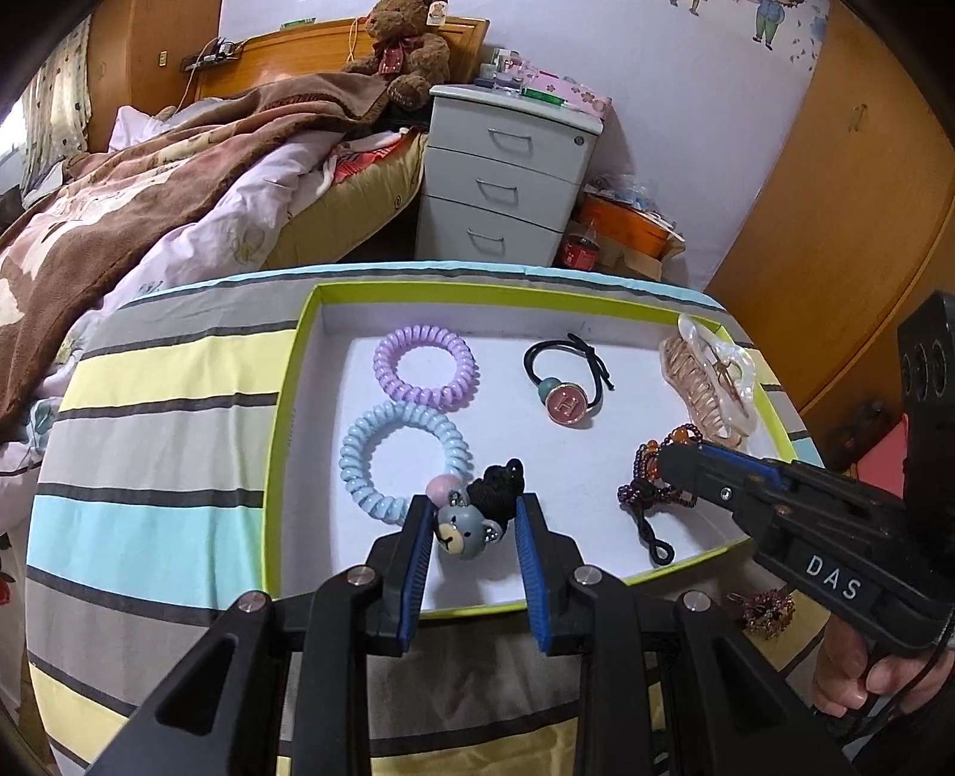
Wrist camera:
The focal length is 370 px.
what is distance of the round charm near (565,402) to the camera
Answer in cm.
The camera is 17.3 centimetres from the round charm near (565,402).
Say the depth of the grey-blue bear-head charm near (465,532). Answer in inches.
It's roughly 4.2 inches from the lens.
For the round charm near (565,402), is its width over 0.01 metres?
yes
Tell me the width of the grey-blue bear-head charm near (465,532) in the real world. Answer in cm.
1.9 centimetres wide.
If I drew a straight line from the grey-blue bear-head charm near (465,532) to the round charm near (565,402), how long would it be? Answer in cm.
I get 9.1 centimetres.
